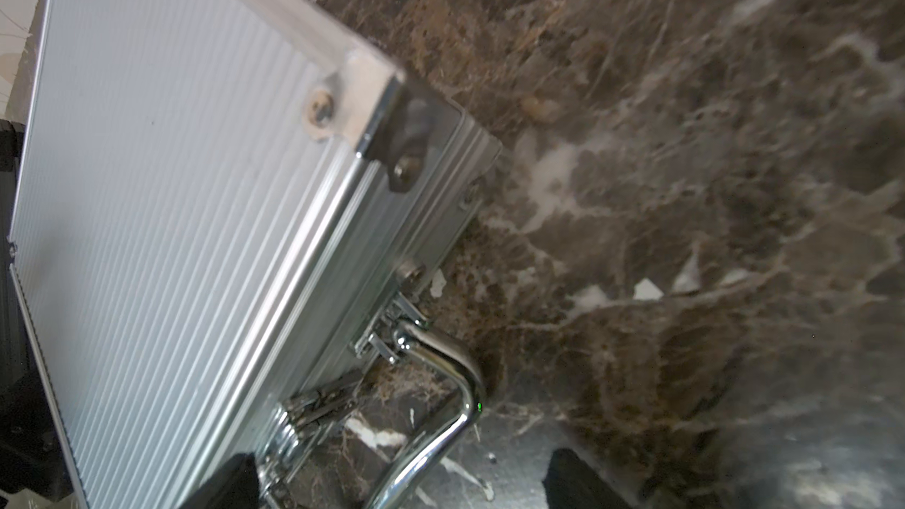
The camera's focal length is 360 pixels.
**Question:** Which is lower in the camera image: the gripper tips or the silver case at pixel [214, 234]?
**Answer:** The gripper tips.

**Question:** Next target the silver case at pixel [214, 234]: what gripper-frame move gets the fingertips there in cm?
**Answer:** 5.2 centimetres left, 5.1 centimetres up and 2.9 centimetres forward.

